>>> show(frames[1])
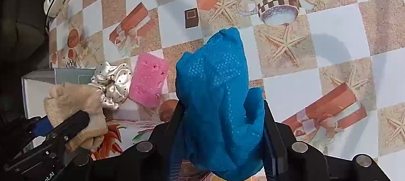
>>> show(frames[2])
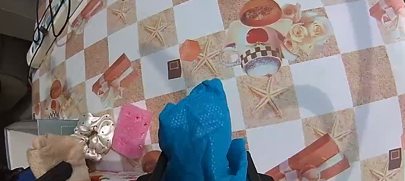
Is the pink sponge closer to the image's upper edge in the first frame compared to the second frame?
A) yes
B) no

A

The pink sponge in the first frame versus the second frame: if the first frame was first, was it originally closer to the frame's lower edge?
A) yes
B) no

B

